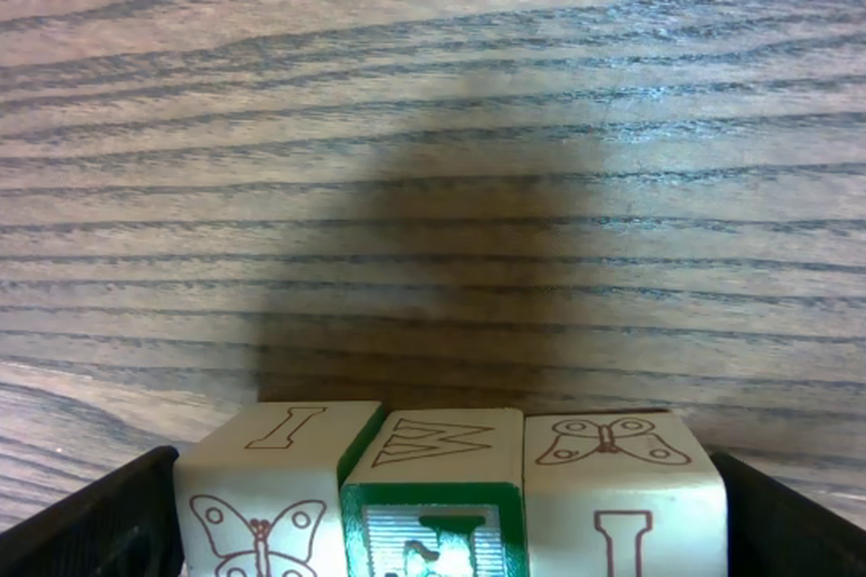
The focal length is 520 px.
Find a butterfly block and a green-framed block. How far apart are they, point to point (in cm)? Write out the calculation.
Butterfly block: pixel (626, 502), depth ≈ 7.2 cm
Green-framed block: pixel (433, 502), depth ≈ 7.4 cm
Difference across the image ≈ 2.7 cm
Depth difference = 7.4 - 7.2 = 0.2 cm
Straight-line distance = √(difference across the image² + depth difference²) = √(2.7² + 0.2²) = 2.7 cm
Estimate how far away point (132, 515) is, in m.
0.07
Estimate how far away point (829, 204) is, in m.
0.10
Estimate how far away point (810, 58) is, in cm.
9.3
